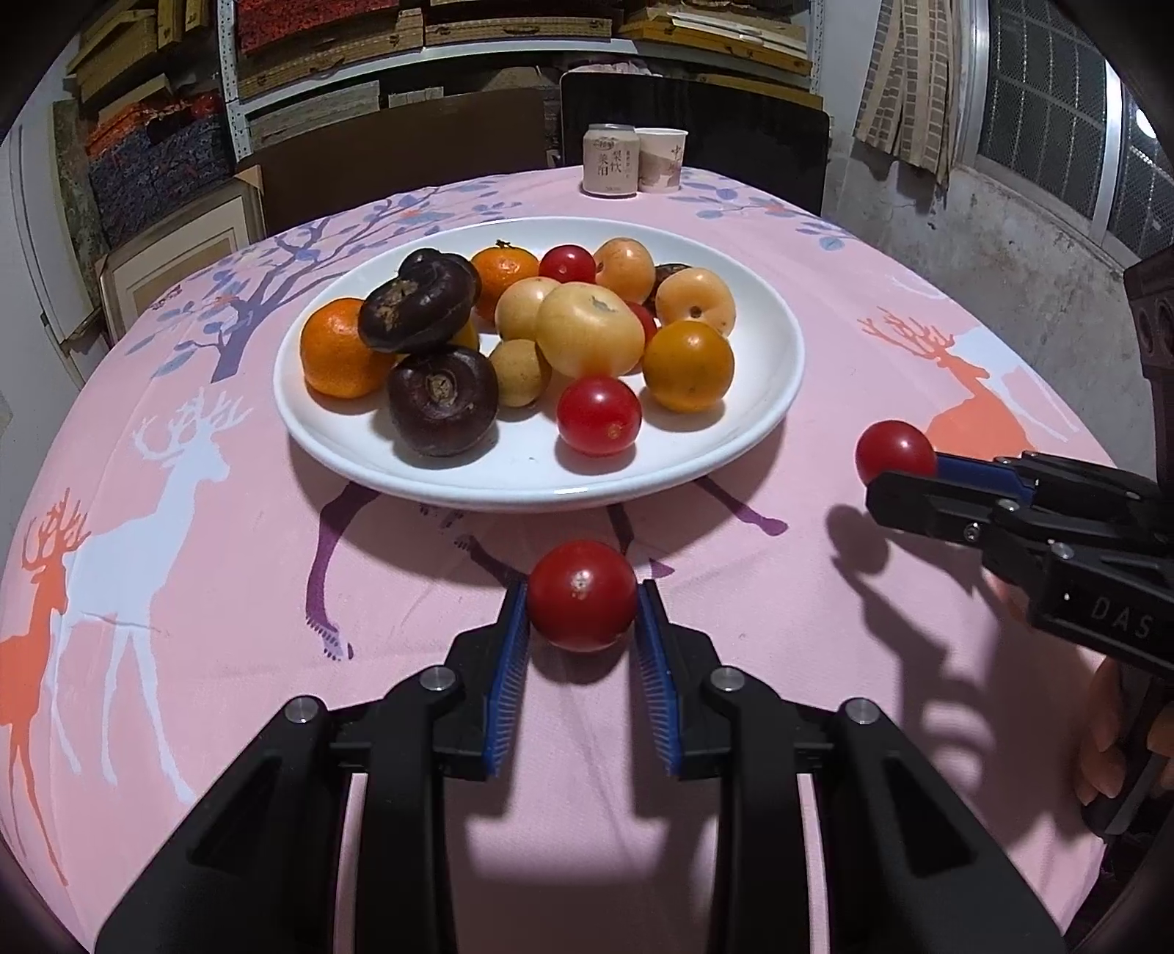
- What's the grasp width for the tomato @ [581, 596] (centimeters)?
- around 2.8 centimeters
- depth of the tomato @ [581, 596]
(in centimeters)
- around 10.7 centimeters
